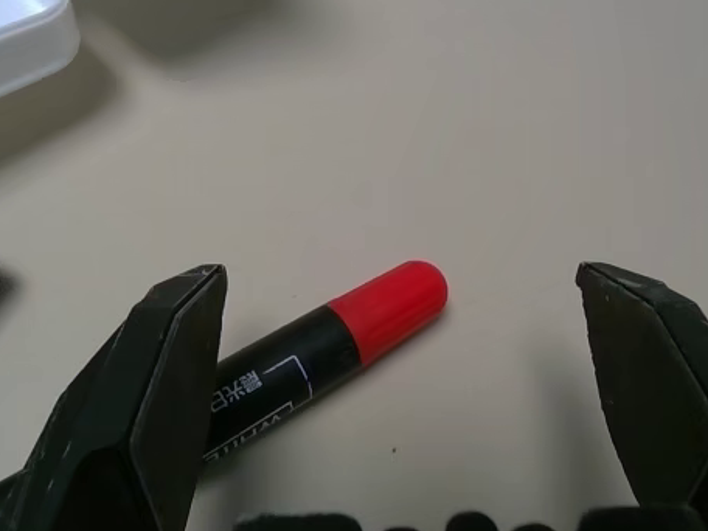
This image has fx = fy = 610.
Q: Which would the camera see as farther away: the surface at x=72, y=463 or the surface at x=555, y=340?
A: The surface at x=555, y=340
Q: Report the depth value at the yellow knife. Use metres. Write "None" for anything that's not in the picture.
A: None
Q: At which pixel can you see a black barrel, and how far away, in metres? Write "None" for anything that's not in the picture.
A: x=255, y=384, 0.134 metres
